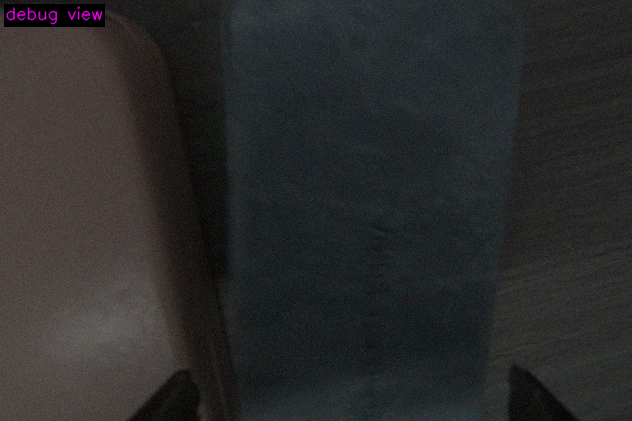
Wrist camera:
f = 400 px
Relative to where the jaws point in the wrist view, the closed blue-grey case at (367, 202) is 4 cm up.
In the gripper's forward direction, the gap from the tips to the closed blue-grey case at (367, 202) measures 1 cm.
